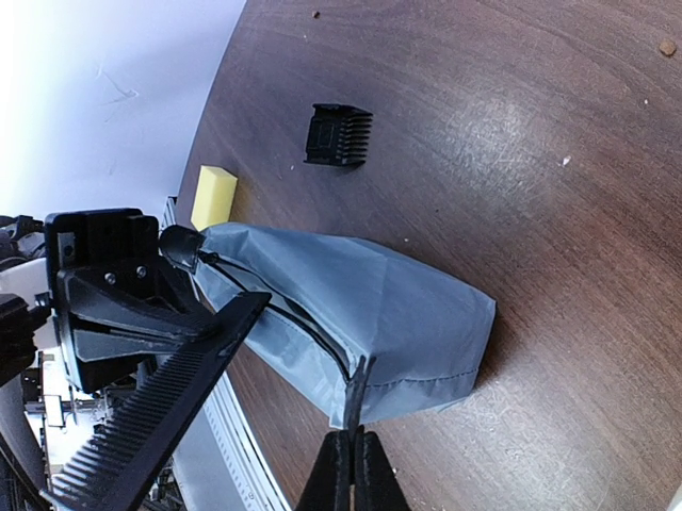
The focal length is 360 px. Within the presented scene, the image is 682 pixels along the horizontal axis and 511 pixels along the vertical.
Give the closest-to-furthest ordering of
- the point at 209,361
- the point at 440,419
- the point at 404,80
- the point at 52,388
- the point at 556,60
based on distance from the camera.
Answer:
the point at 209,361 → the point at 556,60 → the point at 440,419 → the point at 404,80 → the point at 52,388

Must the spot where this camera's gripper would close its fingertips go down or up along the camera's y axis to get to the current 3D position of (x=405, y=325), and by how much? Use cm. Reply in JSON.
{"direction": "up", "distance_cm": 2.4}

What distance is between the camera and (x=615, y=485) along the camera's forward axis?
0.12 meters

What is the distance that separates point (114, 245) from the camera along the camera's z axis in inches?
7.01

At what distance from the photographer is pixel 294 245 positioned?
18.9cm

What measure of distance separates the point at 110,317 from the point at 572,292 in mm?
220

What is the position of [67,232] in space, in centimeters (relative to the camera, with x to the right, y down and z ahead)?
(-14.7, -1.1, 15.2)

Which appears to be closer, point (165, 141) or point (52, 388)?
point (165, 141)

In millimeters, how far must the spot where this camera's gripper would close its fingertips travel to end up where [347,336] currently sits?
52

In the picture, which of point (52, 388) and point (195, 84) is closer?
point (195, 84)

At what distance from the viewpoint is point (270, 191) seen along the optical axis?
14.75 inches

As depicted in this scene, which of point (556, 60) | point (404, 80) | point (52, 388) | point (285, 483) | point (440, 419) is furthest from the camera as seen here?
point (52, 388)

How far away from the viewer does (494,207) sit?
0.616 ft

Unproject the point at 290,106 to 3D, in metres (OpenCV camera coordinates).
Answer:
(-0.058, -0.153, 0.355)

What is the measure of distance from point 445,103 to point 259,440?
0.40m

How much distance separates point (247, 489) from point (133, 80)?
688 mm

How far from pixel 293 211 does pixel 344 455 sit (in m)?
0.28

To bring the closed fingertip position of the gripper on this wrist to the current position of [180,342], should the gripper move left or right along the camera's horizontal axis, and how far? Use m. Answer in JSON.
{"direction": "left", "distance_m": 0.072}

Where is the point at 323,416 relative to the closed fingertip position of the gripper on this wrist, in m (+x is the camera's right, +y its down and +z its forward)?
(-0.021, 0.087, 0.199)

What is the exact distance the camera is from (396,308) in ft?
0.51

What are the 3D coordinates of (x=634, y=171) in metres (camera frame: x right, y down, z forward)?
(0.135, -0.038, 0.129)

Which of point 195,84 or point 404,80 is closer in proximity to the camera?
point 404,80

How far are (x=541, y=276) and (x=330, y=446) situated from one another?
0.453 ft

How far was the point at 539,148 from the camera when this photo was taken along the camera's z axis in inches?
6.57

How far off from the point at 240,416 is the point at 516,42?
481mm

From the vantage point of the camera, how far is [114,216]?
177 mm

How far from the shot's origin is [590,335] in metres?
0.14
